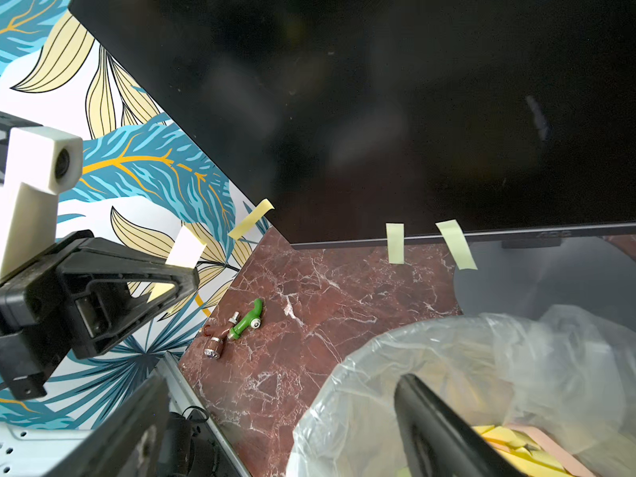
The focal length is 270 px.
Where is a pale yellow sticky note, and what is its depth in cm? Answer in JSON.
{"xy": [450, 229], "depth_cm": 29.5}
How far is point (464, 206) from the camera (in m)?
0.26
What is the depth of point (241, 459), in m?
0.47
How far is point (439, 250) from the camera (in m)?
0.49
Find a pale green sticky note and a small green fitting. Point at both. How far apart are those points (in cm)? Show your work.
Pale green sticky note: pixel (394, 229), depth ≈ 32.4 cm
Small green fitting: pixel (251, 320), depth ≈ 61.1 cm
Difference across the image ≈ 27.8 cm
Depth difference = 61.1 - 32.4 = 28.7 cm
Straight-line distance = sqrt(difference across the image^2 + depth difference^2) = sqrt(27.8^2 + 28.7^2) = 40.0 cm
